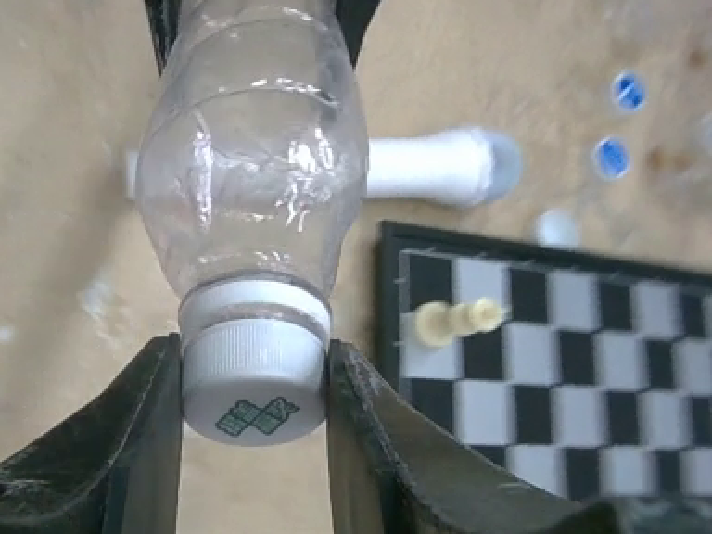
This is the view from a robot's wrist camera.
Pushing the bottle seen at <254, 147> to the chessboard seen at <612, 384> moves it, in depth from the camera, farther
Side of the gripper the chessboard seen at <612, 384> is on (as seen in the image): right
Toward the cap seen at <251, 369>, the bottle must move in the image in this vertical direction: down.
